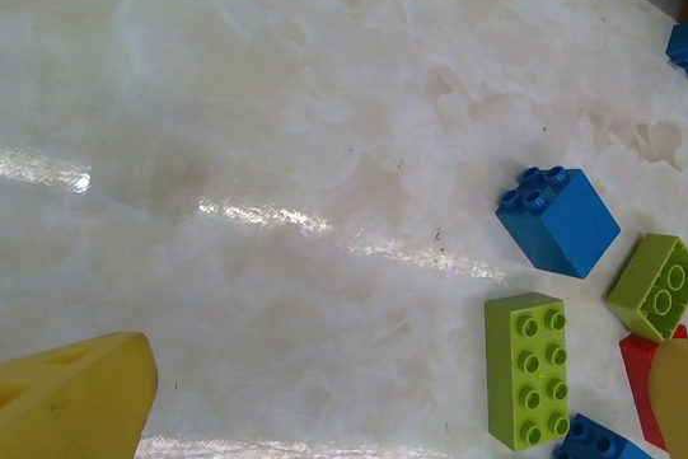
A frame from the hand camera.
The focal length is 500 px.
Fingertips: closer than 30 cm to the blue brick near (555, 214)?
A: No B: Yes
B
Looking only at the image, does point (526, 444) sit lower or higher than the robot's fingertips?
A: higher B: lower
B
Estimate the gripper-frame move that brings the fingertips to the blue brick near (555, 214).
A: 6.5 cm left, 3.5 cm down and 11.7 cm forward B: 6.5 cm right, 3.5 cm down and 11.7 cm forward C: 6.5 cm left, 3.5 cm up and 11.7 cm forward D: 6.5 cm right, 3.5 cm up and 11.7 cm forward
B
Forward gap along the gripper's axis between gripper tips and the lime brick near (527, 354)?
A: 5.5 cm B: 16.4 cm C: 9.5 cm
C
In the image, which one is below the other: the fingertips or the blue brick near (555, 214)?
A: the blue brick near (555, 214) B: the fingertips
B
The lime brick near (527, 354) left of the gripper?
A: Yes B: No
B
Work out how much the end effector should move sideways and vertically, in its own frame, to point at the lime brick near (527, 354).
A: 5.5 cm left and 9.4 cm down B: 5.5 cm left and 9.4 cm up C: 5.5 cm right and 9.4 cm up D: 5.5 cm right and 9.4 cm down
D
